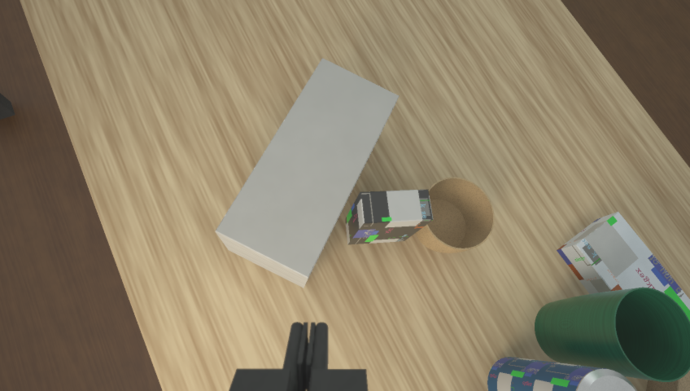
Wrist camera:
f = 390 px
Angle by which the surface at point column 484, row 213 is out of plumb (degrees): 4 degrees
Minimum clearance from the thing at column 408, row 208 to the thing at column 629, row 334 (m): 0.157 m
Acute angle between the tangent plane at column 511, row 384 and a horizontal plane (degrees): 90 degrees
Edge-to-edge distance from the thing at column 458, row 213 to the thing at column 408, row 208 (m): 0.005 m
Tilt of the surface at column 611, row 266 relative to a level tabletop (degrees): 0 degrees
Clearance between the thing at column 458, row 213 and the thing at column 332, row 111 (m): 0.066 m
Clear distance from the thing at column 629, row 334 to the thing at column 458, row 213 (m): 0.098 m
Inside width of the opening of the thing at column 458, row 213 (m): 0.072 m
